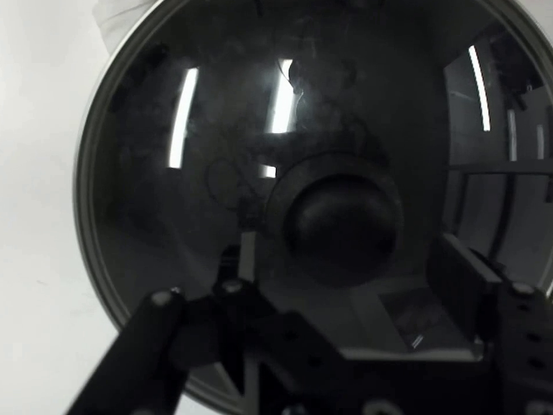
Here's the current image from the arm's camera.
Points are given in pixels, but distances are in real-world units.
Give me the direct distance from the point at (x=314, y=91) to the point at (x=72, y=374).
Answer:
I get 29.5 cm.
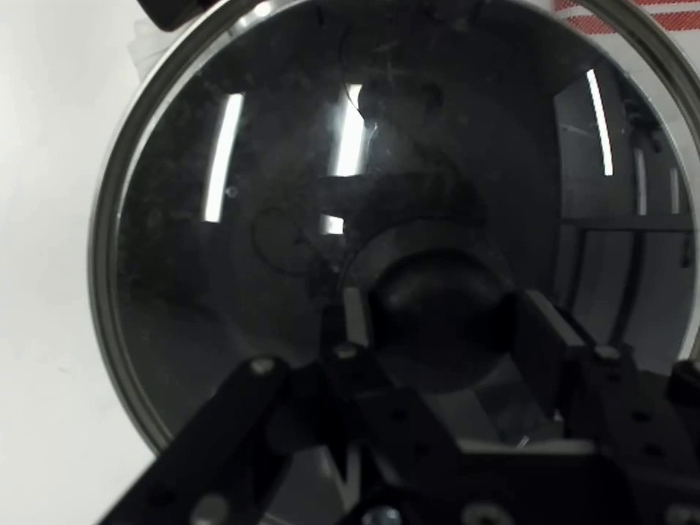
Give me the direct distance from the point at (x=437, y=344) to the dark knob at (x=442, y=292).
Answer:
I get 1.6 cm.
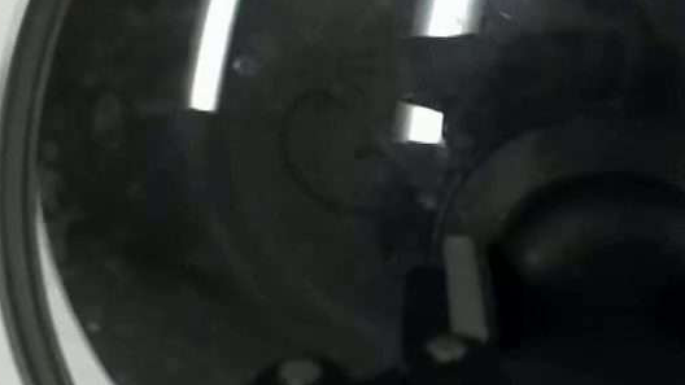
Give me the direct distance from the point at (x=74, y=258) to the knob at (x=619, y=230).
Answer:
I get 12.9 cm.
